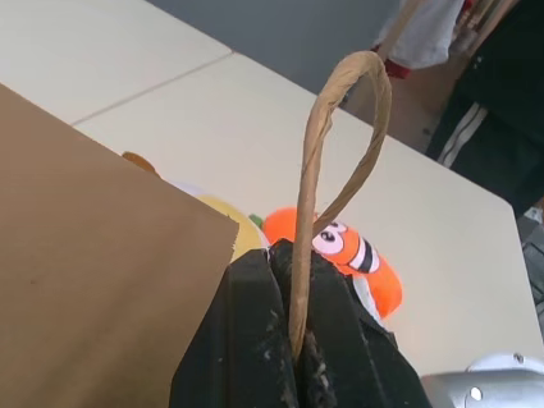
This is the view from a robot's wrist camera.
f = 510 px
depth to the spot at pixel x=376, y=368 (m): 0.063
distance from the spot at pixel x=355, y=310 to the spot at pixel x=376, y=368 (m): 0.009
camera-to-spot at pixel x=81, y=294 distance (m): 0.117
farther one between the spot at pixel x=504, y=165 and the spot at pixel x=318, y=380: spot at pixel x=504, y=165
